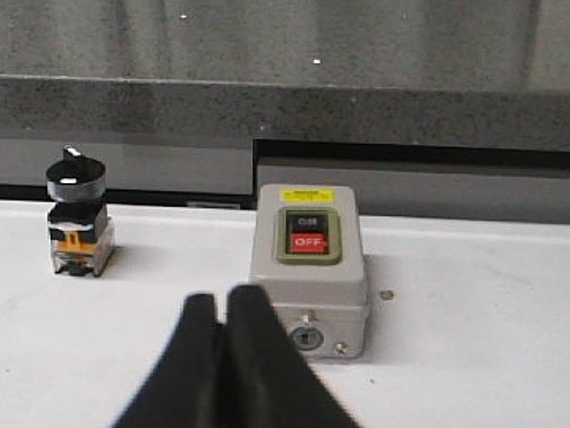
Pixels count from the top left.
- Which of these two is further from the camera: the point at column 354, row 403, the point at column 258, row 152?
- The point at column 258, row 152.
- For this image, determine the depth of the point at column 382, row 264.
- 49.4 cm.
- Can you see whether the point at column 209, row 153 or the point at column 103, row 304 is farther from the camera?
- The point at column 209, row 153.
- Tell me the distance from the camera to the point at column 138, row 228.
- 52.2 cm.
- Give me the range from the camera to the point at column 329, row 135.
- 50.7 cm.
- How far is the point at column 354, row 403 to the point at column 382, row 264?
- 12.5 cm.
